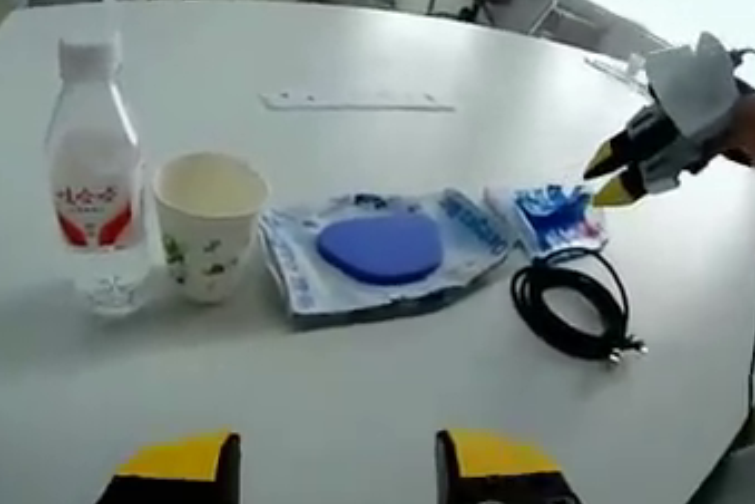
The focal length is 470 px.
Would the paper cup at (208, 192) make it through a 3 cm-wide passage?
no
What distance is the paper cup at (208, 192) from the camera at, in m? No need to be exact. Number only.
0.31
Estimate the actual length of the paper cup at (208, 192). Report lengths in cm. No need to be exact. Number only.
10
